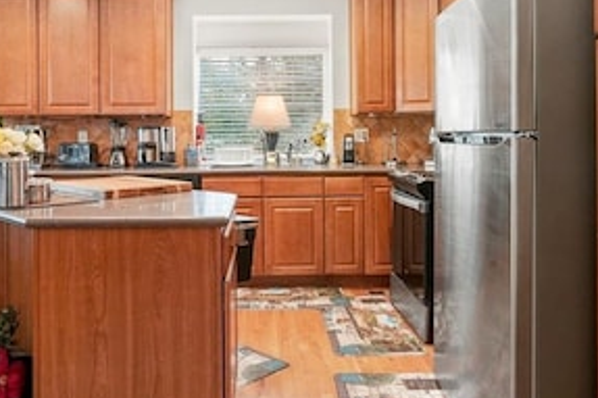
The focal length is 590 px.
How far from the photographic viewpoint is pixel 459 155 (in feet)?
7.50

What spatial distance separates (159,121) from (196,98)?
0.37 meters

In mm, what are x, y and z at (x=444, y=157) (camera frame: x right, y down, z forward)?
(599, -183, 2455)

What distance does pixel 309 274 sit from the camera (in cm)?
441

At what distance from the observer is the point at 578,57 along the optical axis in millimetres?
1847

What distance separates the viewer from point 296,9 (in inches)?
188

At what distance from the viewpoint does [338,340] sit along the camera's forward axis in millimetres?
3368

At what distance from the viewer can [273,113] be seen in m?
4.59

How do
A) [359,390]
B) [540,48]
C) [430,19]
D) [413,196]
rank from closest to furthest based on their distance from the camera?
[540,48], [359,390], [413,196], [430,19]

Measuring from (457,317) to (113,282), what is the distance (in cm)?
134

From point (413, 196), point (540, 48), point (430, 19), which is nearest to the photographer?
point (540, 48)

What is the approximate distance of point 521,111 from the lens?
1850mm

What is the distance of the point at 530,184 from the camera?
1876 millimetres

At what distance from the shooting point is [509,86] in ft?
6.12

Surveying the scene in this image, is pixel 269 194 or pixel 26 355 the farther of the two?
pixel 269 194

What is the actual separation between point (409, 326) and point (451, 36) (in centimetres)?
188

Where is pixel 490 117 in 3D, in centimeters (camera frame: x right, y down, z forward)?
(65, -28, 200)

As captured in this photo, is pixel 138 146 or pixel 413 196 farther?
pixel 138 146

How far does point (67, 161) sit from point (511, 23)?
3.80 meters

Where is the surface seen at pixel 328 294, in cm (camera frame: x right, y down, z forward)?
(20, 66, 431)

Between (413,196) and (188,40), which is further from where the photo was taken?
(188,40)

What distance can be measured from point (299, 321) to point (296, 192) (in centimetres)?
102

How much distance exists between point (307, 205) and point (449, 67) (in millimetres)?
2093
